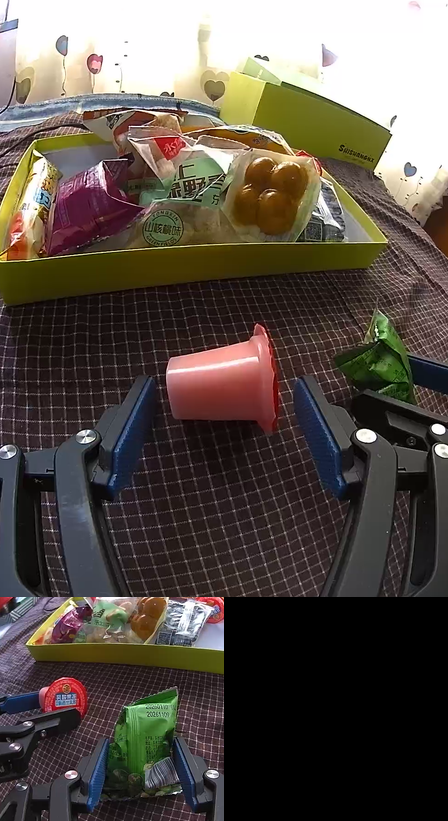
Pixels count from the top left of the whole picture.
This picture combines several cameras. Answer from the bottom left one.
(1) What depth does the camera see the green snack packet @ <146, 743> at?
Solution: I'd say 0.106 meters.
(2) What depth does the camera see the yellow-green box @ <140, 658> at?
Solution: I'd say 0.169 meters.
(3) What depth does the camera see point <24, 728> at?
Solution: I'd say 0.100 meters.
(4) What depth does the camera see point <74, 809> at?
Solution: I'd say 0.068 meters.
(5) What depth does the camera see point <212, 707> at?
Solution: I'd say 0.132 meters.
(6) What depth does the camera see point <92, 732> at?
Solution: I'd say 0.155 meters.
